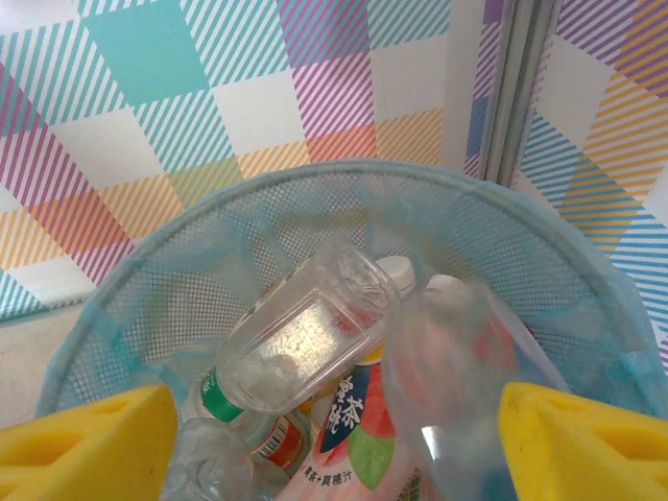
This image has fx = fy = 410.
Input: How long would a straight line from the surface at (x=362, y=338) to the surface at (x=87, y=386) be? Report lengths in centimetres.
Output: Estimated: 14.0cm.
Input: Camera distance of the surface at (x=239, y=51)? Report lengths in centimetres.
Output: Somewhere near 41.3cm.
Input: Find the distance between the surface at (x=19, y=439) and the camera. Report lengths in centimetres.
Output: Approximately 6.8cm.
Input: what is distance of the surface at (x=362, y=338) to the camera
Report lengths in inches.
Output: It's about 8.7in away.
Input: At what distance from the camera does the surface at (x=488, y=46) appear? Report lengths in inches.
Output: About 18.2in.
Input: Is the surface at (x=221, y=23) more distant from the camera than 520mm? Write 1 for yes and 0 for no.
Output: 0
